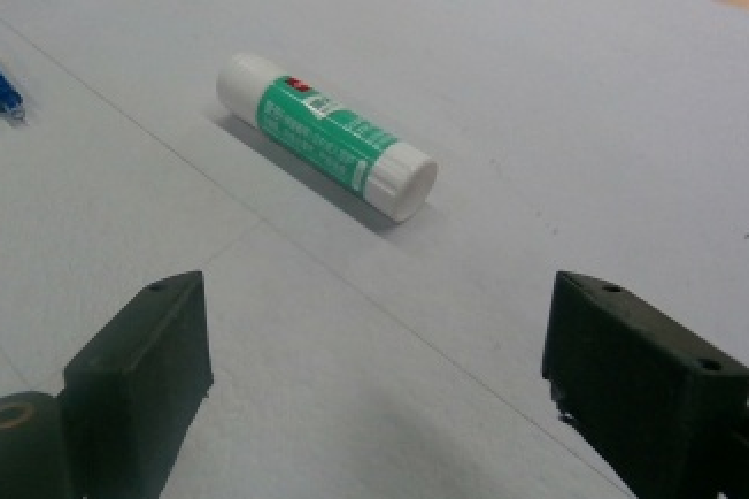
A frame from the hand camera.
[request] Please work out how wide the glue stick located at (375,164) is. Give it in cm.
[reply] Something like 2.4 cm.
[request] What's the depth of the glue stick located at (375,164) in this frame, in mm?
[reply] About 173 mm from the camera.
